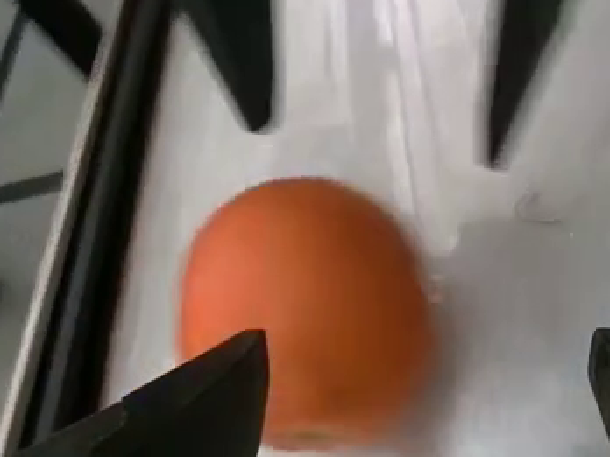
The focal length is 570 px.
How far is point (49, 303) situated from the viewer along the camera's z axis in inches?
9.28

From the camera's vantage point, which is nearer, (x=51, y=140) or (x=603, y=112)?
(x=603, y=112)

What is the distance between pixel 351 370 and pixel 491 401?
0.061m

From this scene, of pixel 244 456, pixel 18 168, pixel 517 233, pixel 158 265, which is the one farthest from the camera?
pixel 18 168

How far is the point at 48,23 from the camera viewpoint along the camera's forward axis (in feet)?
1.194

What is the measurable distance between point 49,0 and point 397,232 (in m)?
0.296

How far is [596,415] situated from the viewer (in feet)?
0.493

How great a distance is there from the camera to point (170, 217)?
0.253 meters

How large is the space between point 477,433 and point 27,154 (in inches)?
73.16

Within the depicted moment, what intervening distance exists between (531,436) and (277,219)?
9.6 centimetres

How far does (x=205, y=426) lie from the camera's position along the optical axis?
7.8 cm

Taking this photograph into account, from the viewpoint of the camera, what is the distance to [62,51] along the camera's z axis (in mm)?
380

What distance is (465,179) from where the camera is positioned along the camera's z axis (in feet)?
0.675

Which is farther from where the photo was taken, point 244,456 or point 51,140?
point 51,140

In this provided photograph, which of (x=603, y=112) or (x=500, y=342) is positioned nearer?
(x=500, y=342)

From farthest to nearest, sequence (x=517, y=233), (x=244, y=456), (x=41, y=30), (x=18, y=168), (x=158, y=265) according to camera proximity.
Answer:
(x=18, y=168)
(x=41, y=30)
(x=158, y=265)
(x=517, y=233)
(x=244, y=456)

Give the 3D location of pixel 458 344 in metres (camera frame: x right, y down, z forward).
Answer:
(0.050, 0.037, 0.177)

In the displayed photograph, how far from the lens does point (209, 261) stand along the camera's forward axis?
0.478 feet

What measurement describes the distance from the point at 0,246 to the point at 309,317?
1.706 metres

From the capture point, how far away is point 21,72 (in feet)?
6.638

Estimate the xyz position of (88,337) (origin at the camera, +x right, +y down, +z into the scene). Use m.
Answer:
(-0.082, 0.042, 0.228)

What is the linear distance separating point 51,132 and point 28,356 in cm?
172.8

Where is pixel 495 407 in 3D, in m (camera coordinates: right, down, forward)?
(0.058, 0.054, 0.163)
